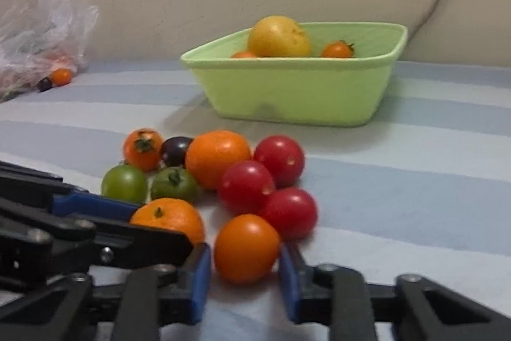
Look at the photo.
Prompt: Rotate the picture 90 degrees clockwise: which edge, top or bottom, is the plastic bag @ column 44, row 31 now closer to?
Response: top

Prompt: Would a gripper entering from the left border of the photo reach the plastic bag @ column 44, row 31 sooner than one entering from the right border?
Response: yes

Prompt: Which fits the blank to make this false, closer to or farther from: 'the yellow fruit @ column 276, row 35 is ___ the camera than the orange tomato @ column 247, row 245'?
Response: closer to

